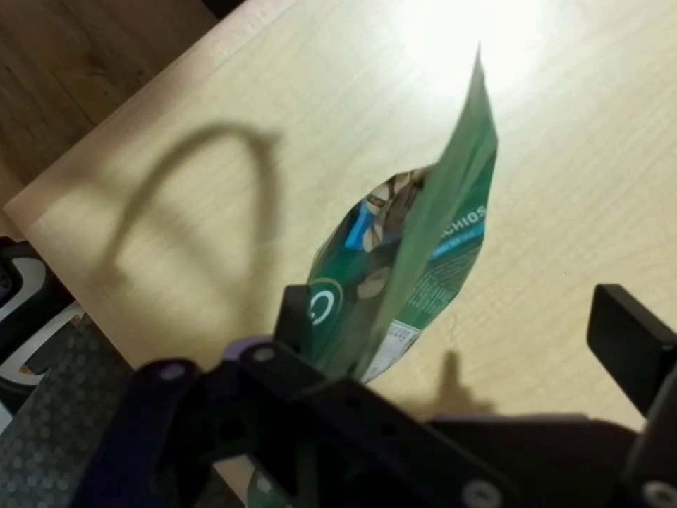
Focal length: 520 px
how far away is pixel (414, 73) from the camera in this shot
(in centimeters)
The camera is 31.8 cm from pixel (414, 73).
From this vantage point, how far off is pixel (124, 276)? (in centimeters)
Its depth is about 34.3 cm.
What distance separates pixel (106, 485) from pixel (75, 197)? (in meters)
About 0.302 m apart.
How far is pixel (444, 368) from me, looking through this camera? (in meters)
Looks like 0.316 m.
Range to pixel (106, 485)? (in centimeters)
Its depth is about 8.1 cm.
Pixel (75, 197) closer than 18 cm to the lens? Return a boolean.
false
